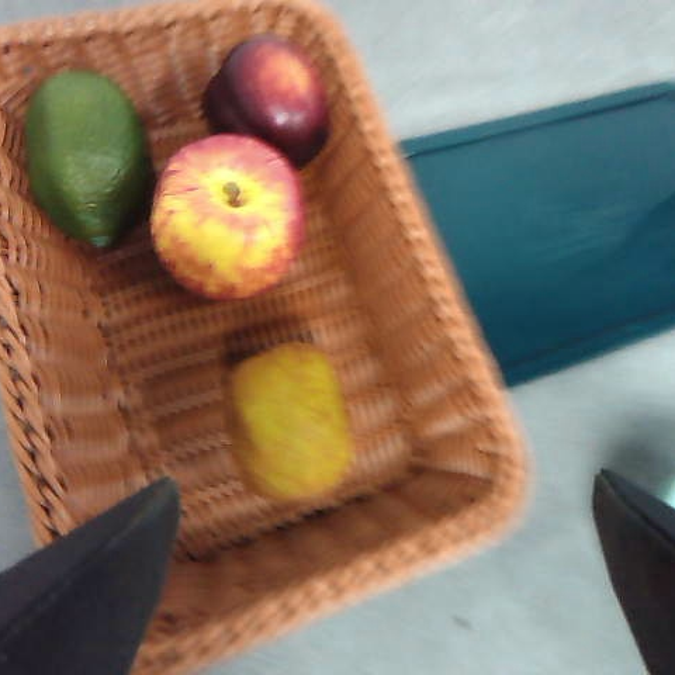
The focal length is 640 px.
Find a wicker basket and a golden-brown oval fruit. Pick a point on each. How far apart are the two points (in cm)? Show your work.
Wicker basket: pixel (111, 359), depth ≈ 31.4 cm
Golden-brown oval fruit: pixel (288, 415), depth ≈ 27.3 cm
Offset across the image ≈ 9.6 cm
Depth offset = 31.4 − 27.3 = 4.1 cm
Distance = √(offset across the image² + depth offset²) = √(9.6² + 4.1²) = 10.4 cm
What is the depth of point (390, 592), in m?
0.316
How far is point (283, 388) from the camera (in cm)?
27.6
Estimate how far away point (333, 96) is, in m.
0.336
